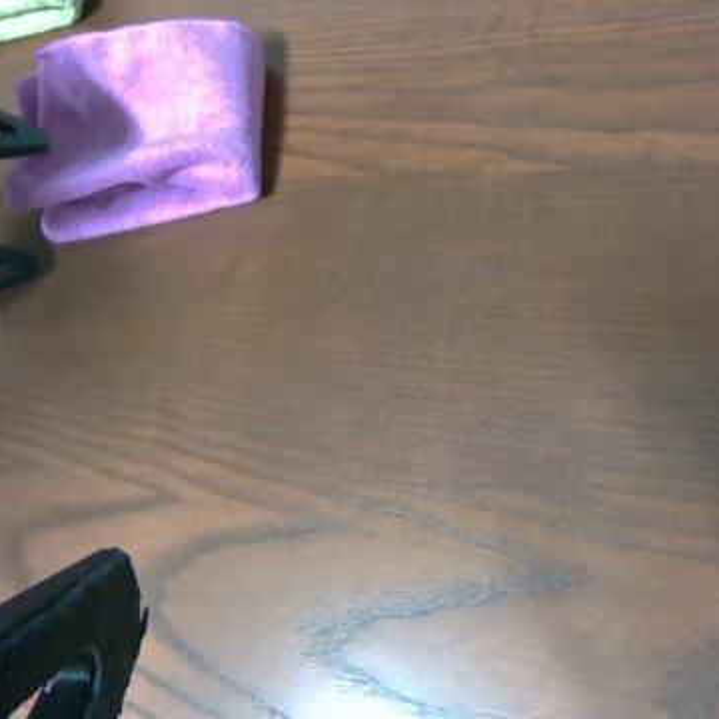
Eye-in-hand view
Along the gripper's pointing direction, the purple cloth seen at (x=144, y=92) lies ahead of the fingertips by 12.5 inches.
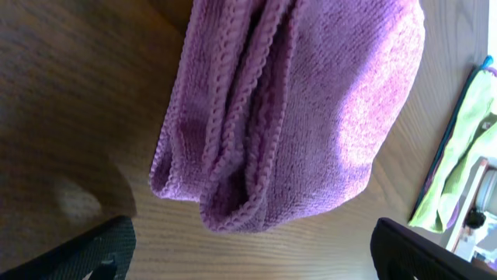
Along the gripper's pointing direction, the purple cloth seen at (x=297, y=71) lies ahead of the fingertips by 0.8 inches.
